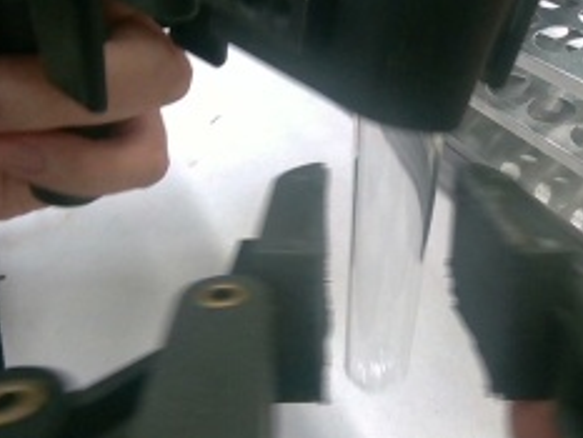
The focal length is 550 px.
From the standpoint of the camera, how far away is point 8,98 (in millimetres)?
136

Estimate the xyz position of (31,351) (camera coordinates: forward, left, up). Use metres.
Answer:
(0.228, 0.102, -0.053)

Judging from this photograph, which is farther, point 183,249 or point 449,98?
point 183,249

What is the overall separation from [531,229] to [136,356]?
0.18m

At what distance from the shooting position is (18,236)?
282mm

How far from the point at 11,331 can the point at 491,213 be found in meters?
0.22

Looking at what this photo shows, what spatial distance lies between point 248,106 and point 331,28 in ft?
0.85

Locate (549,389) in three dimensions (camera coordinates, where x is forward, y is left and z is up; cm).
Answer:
(7.5, -3.7, -2.5)

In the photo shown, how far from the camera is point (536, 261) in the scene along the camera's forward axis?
0.228 feet

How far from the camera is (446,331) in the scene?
194mm

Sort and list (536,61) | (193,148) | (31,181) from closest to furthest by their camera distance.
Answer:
1. (31,181)
2. (536,61)
3. (193,148)

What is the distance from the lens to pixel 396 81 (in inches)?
2.63

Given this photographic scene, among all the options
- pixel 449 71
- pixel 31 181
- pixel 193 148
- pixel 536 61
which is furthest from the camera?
pixel 193 148

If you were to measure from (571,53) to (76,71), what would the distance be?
0.507ft

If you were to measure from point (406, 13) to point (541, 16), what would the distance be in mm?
167

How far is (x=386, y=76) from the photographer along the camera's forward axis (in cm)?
6.7

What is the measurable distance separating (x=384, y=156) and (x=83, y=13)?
0.207ft

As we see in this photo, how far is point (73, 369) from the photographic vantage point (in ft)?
0.71

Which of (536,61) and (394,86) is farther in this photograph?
(536,61)

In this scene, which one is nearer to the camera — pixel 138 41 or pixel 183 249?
pixel 138 41

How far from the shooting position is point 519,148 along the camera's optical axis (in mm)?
216

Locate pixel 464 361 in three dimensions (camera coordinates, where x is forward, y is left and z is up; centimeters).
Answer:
(18.4, -6.0, -5.0)

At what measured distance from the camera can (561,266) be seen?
2.75 inches
